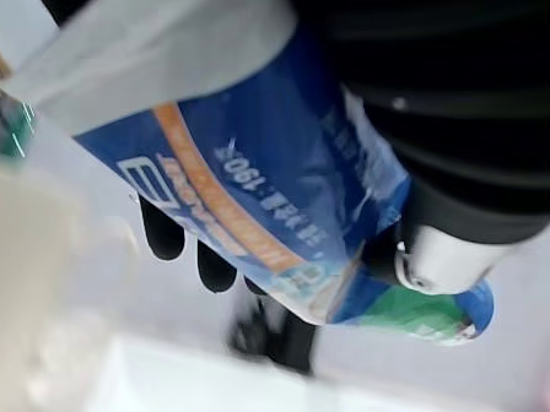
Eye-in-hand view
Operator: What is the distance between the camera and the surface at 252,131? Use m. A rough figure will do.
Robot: approximately 0.08 m
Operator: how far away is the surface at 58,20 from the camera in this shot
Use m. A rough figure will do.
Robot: approximately 0.07 m
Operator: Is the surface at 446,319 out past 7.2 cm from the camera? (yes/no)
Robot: yes
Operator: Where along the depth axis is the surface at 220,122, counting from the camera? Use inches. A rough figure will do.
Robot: approximately 3 in
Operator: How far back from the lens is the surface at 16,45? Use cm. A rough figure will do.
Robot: approximately 48 cm
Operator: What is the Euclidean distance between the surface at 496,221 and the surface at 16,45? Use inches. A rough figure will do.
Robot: approximately 23 in
